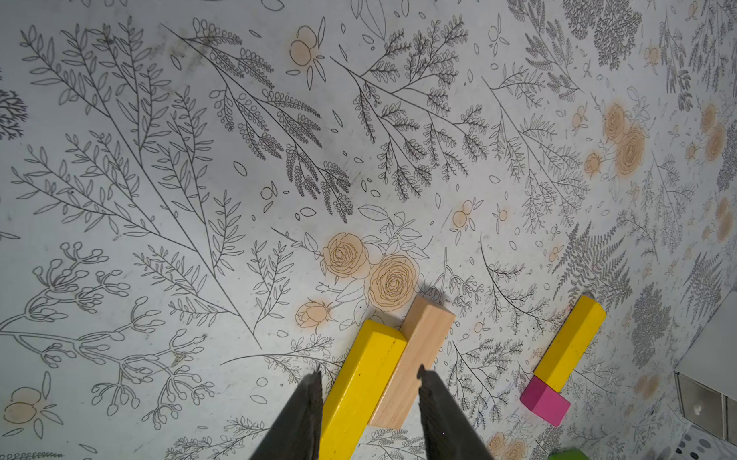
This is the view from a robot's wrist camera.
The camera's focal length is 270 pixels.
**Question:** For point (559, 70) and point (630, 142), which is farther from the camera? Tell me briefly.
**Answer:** Point (630, 142) is further.

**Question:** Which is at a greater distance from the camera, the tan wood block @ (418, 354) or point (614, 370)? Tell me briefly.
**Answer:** Point (614, 370) is farther.

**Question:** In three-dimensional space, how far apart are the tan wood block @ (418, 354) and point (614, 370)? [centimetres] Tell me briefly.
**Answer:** ~33.6 centimeters

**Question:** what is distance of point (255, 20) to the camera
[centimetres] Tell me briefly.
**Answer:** 12.4 centimeters or so.

